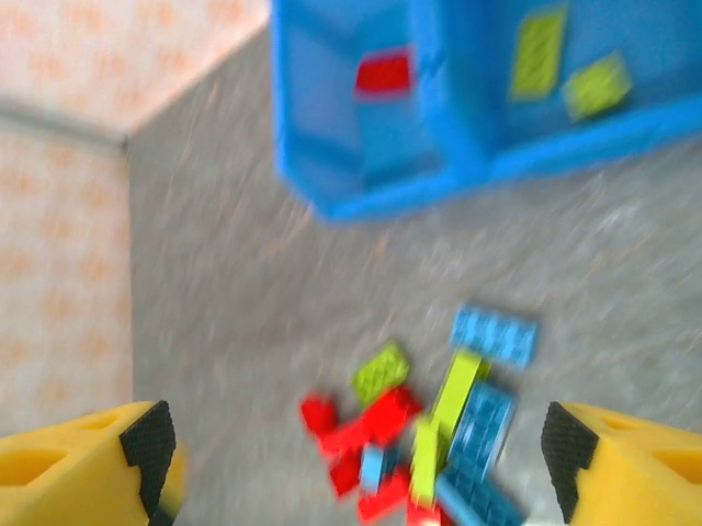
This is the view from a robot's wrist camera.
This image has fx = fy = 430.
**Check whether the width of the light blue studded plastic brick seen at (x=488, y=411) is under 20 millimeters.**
Nope

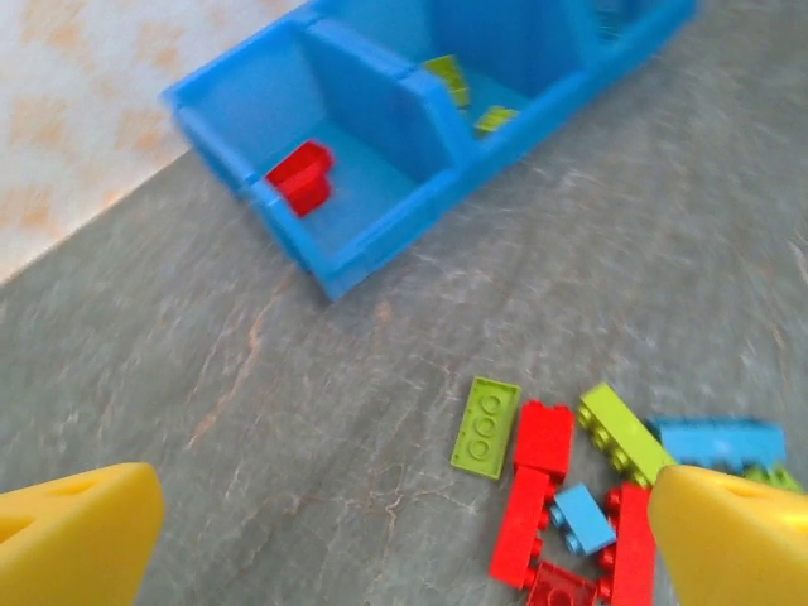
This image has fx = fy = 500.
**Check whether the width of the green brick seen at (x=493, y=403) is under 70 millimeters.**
Yep

